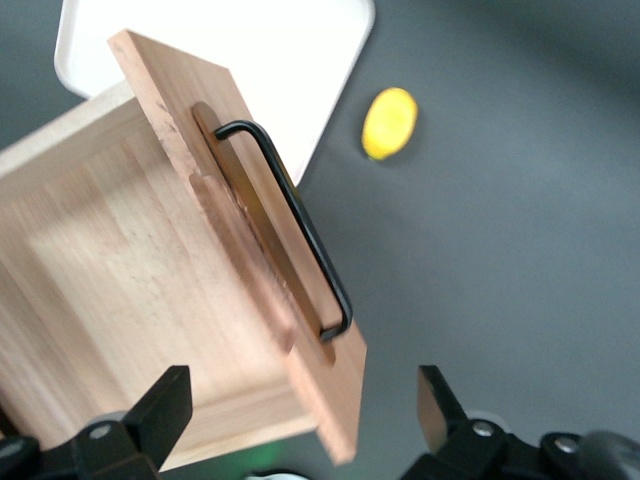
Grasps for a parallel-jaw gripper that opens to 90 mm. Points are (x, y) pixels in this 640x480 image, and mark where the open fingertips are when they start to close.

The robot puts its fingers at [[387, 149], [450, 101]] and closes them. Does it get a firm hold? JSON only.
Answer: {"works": false, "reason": "finger_hits_object"}

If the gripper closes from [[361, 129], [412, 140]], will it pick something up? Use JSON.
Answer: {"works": true}

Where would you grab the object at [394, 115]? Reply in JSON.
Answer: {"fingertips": [[359, 118], [419, 131]]}

